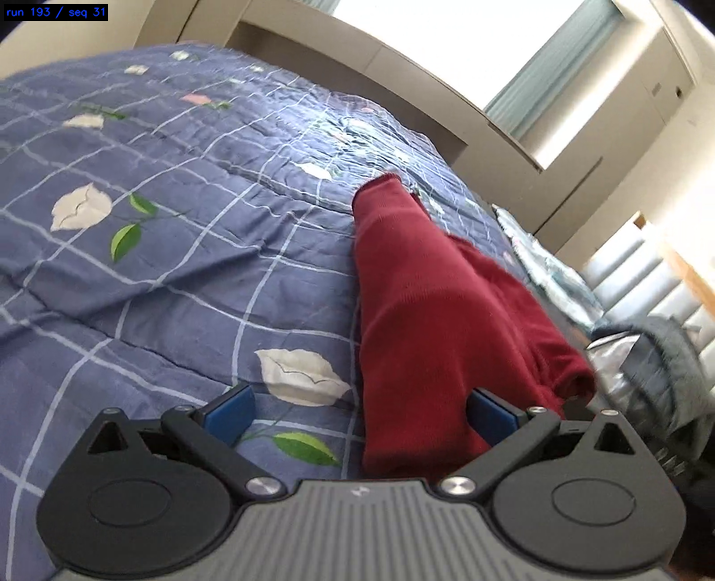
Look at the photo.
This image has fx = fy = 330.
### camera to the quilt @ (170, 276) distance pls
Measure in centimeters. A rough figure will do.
17 centimeters

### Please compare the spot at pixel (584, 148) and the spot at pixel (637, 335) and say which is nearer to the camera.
The spot at pixel (637, 335)

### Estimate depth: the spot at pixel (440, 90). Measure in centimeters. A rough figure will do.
138 centimeters

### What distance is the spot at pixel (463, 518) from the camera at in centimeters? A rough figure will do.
5 centimeters

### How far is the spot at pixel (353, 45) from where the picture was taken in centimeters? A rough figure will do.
122 centimeters

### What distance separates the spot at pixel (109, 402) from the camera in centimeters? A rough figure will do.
11 centimeters

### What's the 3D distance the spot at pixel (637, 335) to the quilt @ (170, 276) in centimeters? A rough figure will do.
89 centimeters

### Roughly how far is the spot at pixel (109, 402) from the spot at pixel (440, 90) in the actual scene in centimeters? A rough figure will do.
178 centimeters

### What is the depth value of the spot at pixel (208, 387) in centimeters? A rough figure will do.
15 centimeters

